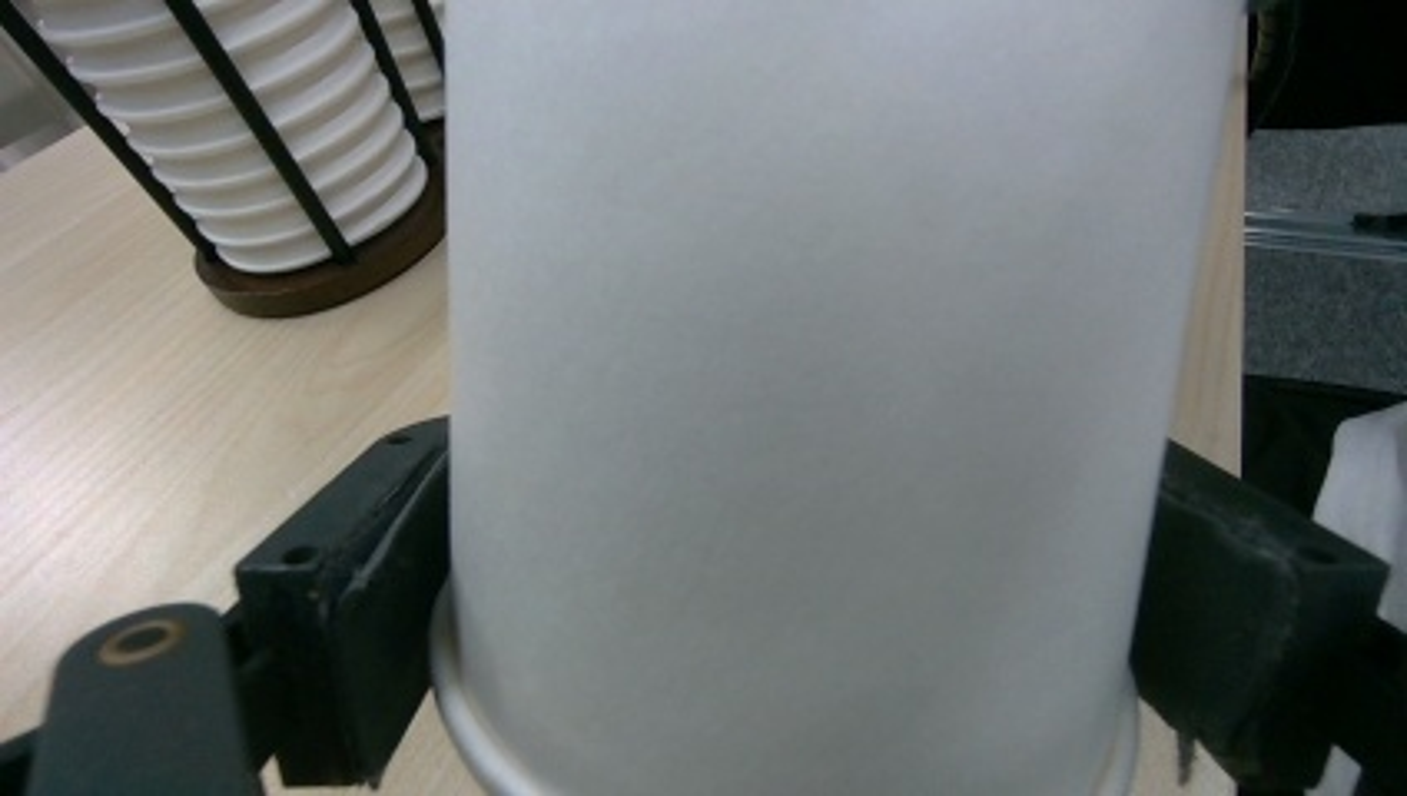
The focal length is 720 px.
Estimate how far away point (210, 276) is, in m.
0.267
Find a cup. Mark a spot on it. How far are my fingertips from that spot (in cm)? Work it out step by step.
Where the fingertips would meet: at (765, 447), depth: about 11.4 cm
Cup: at (831, 363), depth: about 5.3 cm
Ahead = object depth - fingertip depth = 5.3 - 11.4 = -6.1 cm
Right of the fingertips: about 0.0 cm
Down from the fingertips: about -1.0 cm
Distance = sqrt(ahead^2 + right^2 + down^2) = sqrt((-6.1)^2 + 0.0^2 + (-1.0)^2) = 6.2 cm
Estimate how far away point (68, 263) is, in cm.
31.8
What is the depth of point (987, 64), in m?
0.047
